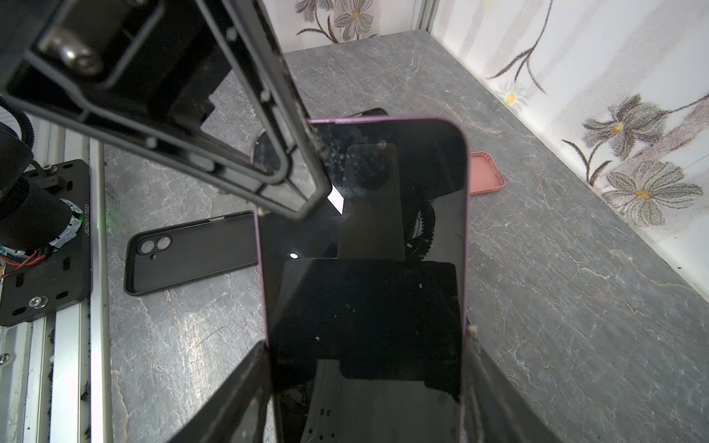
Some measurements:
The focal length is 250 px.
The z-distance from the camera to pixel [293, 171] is 76 millimeters.
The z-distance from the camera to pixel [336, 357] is 88 millimeters.
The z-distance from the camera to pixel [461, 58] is 634 millimeters.
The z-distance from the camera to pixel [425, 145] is 85 millimeters.
